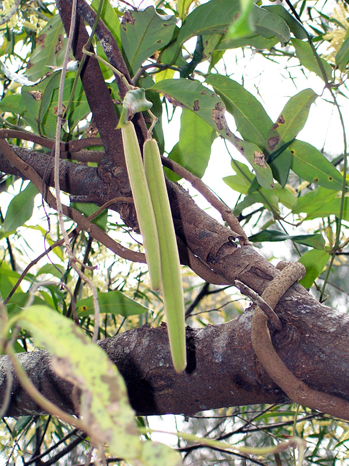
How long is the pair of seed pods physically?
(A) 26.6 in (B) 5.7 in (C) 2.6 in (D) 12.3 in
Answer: B
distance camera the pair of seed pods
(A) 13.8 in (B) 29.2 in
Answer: A
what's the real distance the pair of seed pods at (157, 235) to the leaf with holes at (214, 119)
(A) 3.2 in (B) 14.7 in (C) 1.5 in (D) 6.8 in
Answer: D
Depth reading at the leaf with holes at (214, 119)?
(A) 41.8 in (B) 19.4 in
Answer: B
